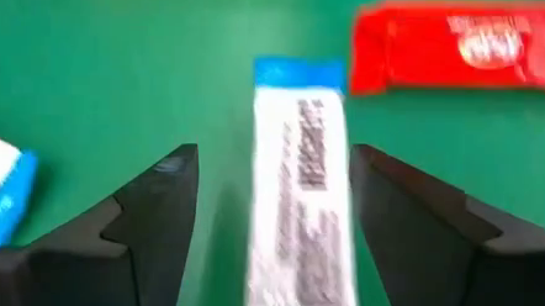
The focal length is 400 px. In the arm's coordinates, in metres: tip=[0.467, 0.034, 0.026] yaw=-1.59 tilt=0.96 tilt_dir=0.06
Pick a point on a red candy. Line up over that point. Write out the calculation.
Red candy: pixel (481, 48)
Where the gripper would land: (287, 201)
Offset right in the picture ≈ 0.072 m
Offset up in the picture ≈ 0.047 m
Picture right, in the arm's axes = (cos(yaw), sin(yaw)) = (cos(-1.59), sin(-1.59)) = (-0.019, -1.000)
Picture up, in the arm's axes = (-sin(yaw), cos(yaw)) = (1.000, -0.019)
Move = offset right * picture right + offset up * picture up = 0.072 * (-0.019, -1.000) + 0.047 * (1.000, -0.019) = (0.046, -0.073) m
Target = tip + move = (0.467, 0.034) + (0.046, -0.073) = (0.513, -0.039) m
Distance to move = sqrt(0.046^2 + (-0.073)^2) = 0.086 m
Lined up before moving (within 0.02 m)? 0.086 >= 0.02, so no
